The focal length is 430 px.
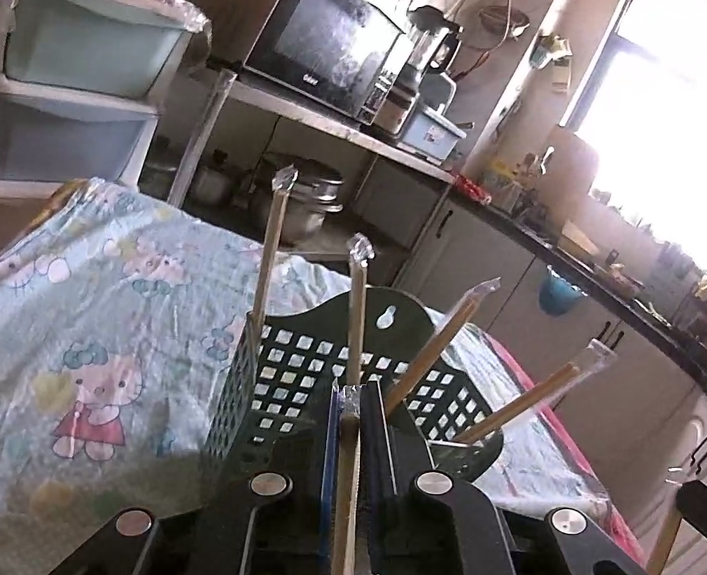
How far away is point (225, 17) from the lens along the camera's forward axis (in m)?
0.691

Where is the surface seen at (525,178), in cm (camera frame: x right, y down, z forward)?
(79.4, -50.3, 184.6)

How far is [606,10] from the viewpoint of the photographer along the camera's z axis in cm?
165.9

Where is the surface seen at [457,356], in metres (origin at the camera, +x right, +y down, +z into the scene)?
(0.162, 0.106, 0.654)

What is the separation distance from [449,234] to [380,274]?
0.324 metres

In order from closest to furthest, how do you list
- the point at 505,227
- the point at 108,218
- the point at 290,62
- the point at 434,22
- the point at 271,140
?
the point at 108,218, the point at 290,62, the point at 434,22, the point at 271,140, the point at 505,227

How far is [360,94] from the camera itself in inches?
38.72

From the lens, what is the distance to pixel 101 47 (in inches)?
19.18

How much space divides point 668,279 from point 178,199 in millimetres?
2029

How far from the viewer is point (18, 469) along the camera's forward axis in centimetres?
18.3

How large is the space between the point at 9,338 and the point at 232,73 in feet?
1.844

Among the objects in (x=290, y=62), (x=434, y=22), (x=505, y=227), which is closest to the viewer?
(x=290, y=62)

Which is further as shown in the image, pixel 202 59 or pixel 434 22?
pixel 434 22

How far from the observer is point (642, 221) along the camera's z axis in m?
1.770

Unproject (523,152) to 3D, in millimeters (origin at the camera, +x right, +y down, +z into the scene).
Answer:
(852, -677, 1971)

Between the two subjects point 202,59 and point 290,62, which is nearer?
point 202,59

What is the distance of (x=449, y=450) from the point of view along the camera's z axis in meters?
0.254

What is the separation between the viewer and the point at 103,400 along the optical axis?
0.882 ft

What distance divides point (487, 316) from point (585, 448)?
26.57 inches

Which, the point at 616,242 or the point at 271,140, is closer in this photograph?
the point at 271,140

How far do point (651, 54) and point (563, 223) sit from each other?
3.842 ft

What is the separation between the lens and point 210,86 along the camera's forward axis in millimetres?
660

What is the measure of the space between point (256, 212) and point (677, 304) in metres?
1.888
